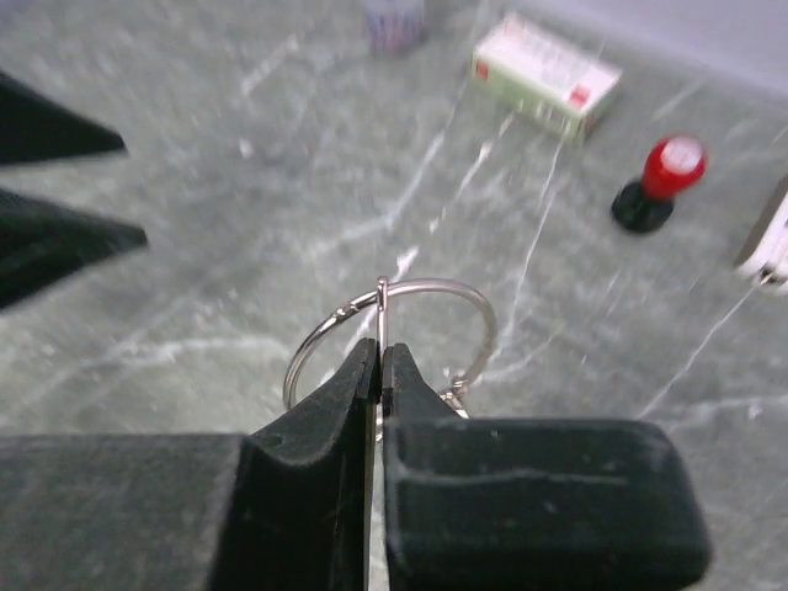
Question: What's the span of the pale green box at (534, 70) along its longest direction? Report lengths in metres.
Answer: 0.119

Question: Edge to edge, how wide is the pale green box at (534, 70)? Report lengths in metres.
Answer: 0.066

Question: Give the depth of the pale green box at (534, 70) relative to the camera. Report lengths in metres.
Answer: 0.390

